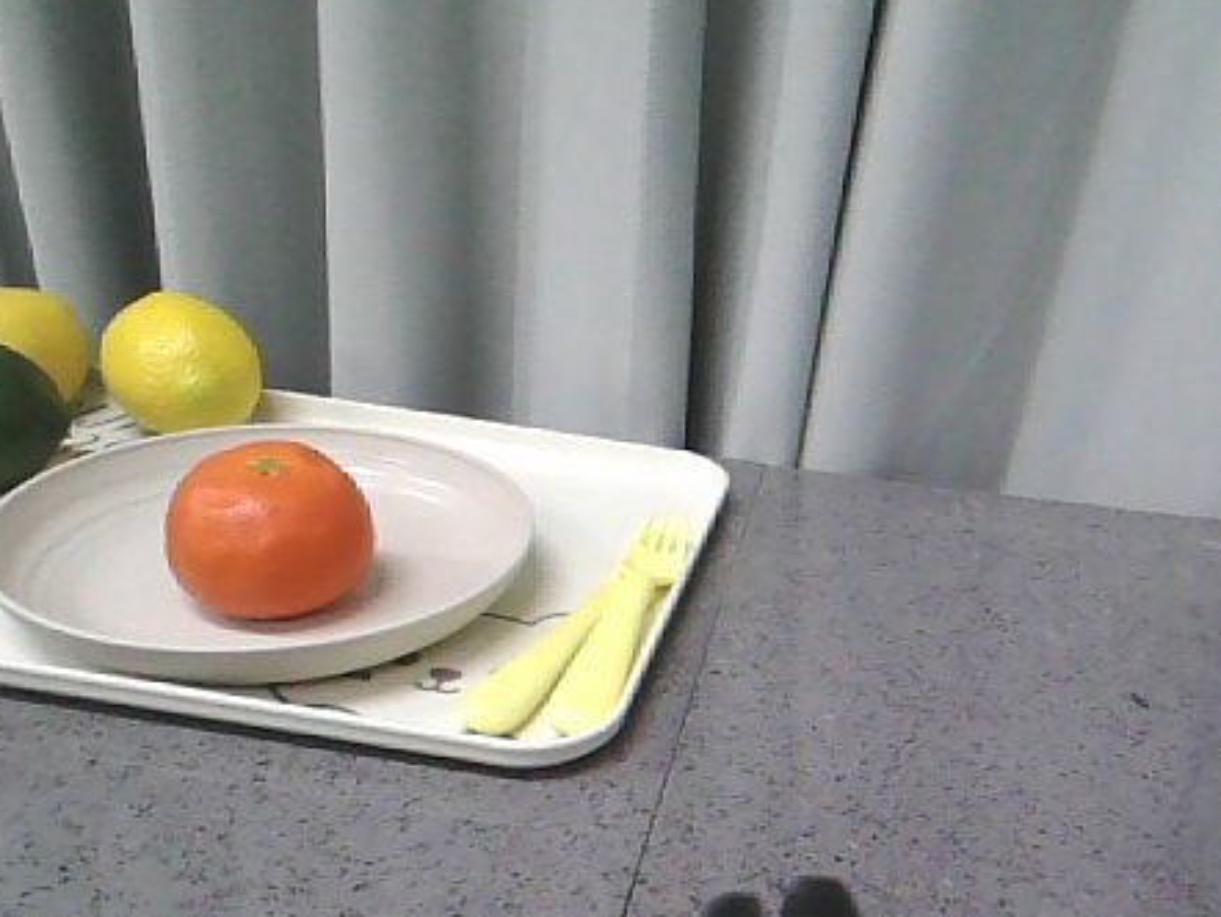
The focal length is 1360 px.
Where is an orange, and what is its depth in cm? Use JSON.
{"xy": [269, 531], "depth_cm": 47.2}
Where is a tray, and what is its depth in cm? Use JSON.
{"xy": [595, 490], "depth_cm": 63.8}
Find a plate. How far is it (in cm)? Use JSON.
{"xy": [73, 564], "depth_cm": 53.1}
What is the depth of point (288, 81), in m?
0.673
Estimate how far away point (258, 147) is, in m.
0.684
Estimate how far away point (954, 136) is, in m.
0.619
